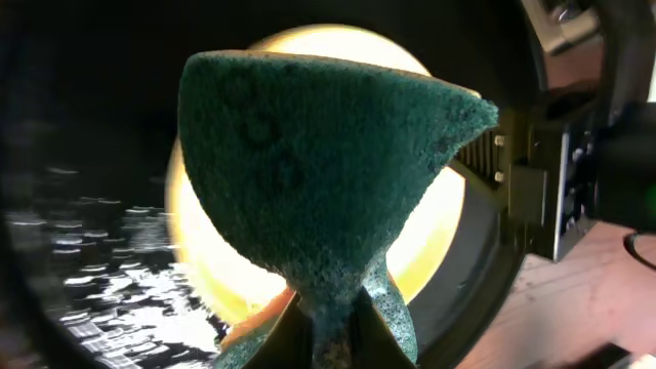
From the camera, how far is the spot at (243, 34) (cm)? approx. 17.1 centimeters
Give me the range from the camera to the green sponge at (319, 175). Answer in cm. approx. 7.0 centimeters
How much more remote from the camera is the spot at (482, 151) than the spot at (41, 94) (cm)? approx. 5.2 centimeters
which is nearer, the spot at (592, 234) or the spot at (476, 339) the spot at (476, 339)
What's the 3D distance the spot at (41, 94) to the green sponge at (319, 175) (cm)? approx. 14.5 centimeters
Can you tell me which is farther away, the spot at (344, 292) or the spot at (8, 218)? the spot at (8, 218)
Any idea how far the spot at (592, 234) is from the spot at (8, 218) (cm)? approx. 49.2 centimeters
